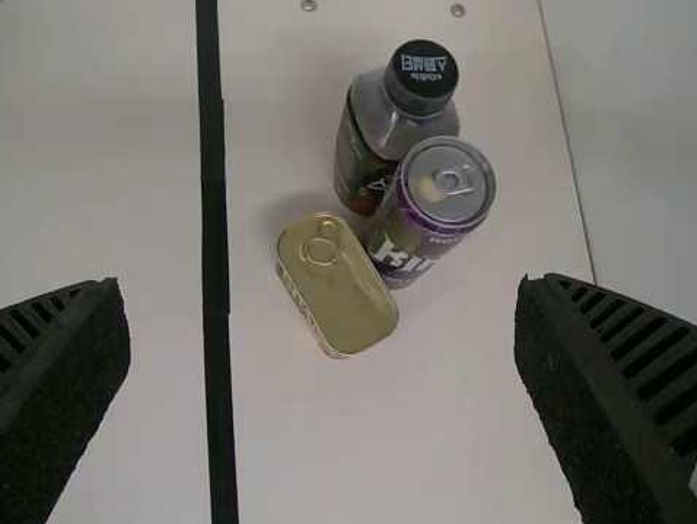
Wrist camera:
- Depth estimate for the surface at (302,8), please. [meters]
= 0.507
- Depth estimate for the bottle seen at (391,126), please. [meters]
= 0.339
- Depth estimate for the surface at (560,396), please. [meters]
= 0.092
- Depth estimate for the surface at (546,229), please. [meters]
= 0.488
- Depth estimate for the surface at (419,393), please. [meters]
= 0.434
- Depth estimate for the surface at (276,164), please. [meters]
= 0.465
